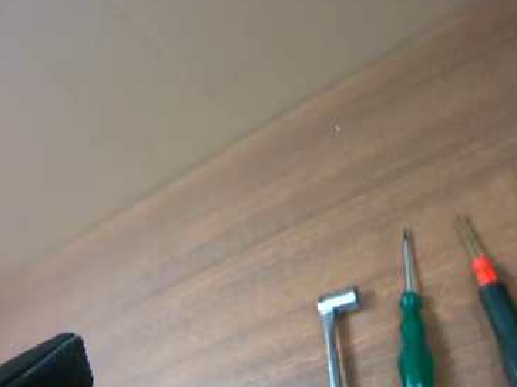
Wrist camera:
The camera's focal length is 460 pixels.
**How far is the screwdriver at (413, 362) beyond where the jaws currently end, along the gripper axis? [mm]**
It's 128 millimetres.

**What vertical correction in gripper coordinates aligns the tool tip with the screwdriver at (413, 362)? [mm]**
Move the gripper 129 millimetres down.

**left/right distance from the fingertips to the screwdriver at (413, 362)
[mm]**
Estimate: 57 millimetres right.

